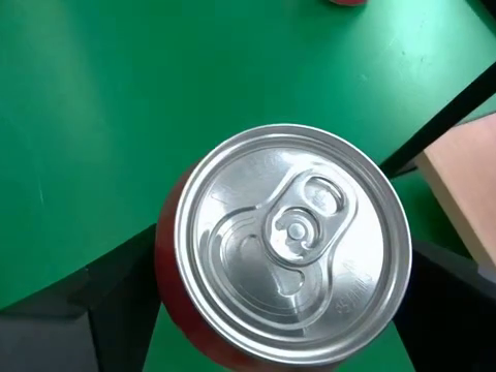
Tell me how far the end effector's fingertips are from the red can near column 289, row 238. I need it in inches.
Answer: I'd put it at 1.5in.
